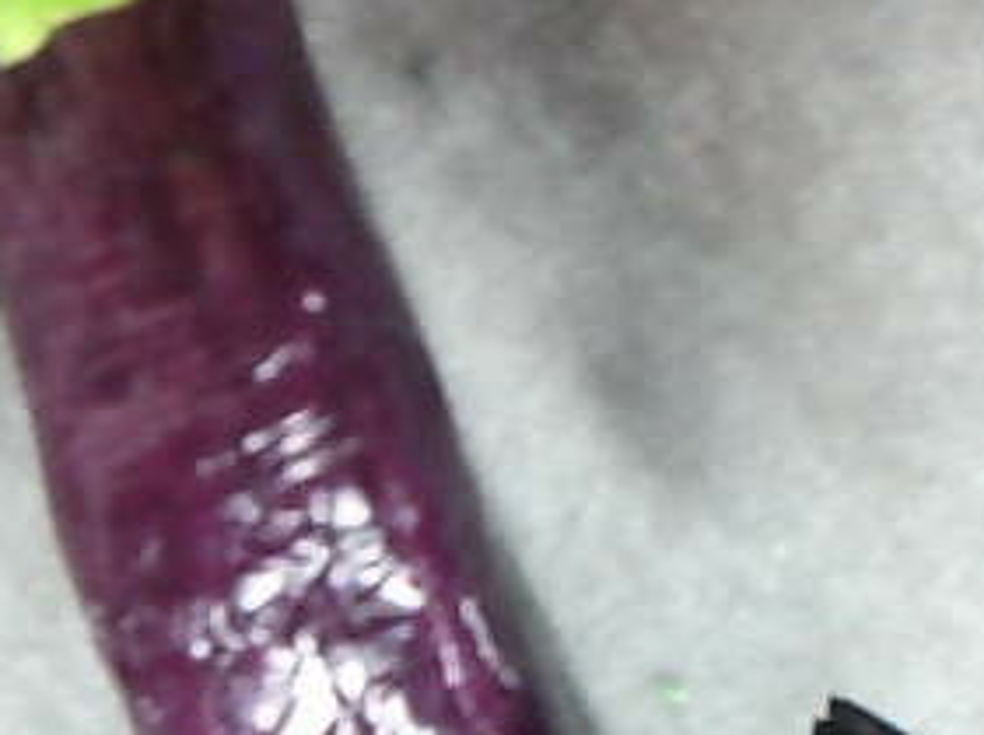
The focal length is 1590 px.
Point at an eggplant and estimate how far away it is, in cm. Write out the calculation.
Pixel: (309, 649)
Opposite edges: (63, 554), (442, 398)
Apparent span = √((442 - 63)² + (554 - 398)²) = 410 px
Physical span ≈ 3.3 cm
Depth = focal length · physical span / apparent span = 1590 · 3.3 / 410 = 12.8 cm
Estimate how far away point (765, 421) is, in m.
0.158
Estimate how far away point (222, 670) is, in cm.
12.6
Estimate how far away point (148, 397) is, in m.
0.119
